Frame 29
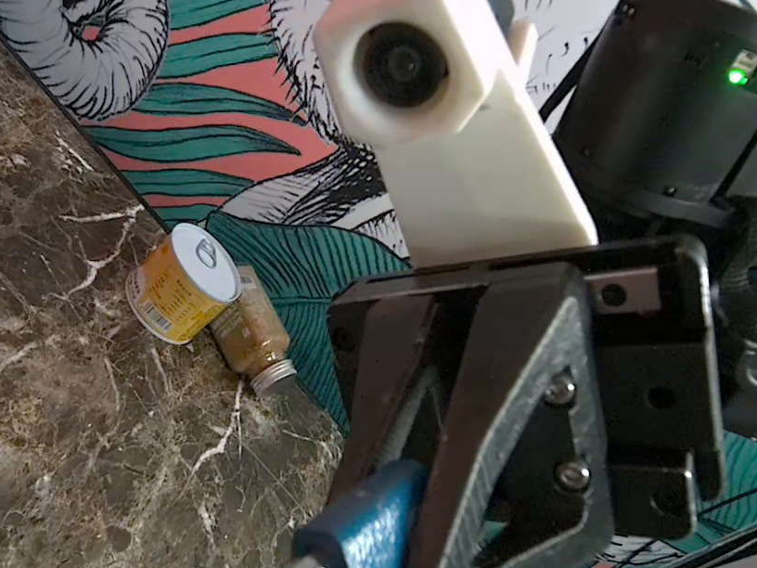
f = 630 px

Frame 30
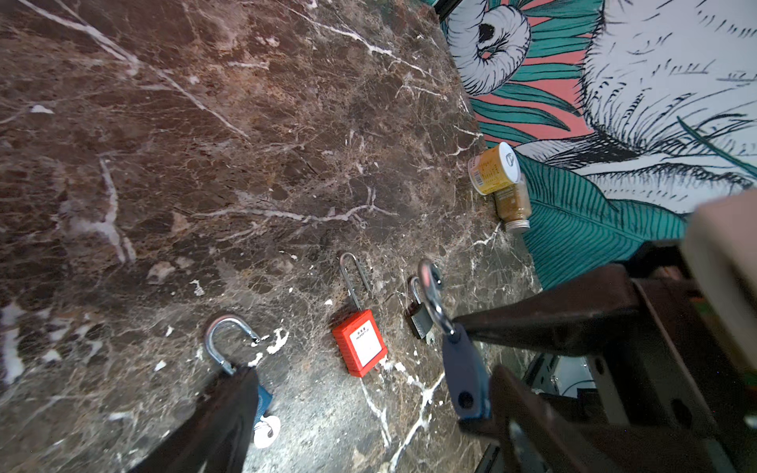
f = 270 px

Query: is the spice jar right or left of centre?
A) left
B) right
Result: B
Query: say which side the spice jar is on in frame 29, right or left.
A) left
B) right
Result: A
